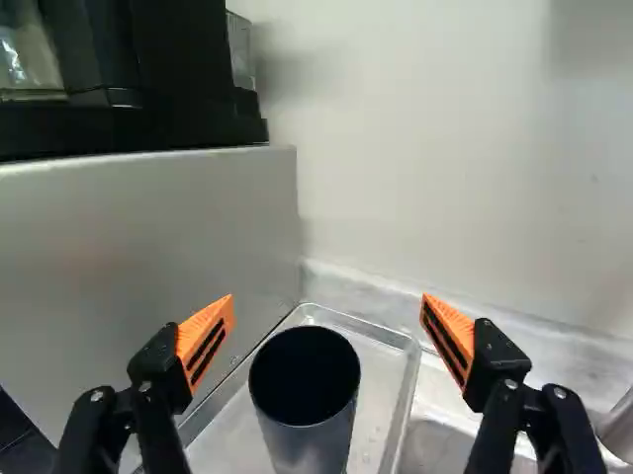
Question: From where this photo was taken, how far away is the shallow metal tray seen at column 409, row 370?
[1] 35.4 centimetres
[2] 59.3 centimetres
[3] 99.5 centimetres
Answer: 1

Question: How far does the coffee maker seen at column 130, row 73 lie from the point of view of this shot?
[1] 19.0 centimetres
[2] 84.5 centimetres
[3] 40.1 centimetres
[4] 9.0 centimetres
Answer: 1

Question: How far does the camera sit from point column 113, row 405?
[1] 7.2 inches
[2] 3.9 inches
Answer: 2

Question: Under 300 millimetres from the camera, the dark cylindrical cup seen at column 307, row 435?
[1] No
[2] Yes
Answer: 2

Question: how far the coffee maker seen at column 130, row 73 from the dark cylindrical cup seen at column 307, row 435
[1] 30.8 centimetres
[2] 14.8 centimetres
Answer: 1

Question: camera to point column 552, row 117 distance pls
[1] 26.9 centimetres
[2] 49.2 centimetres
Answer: 1

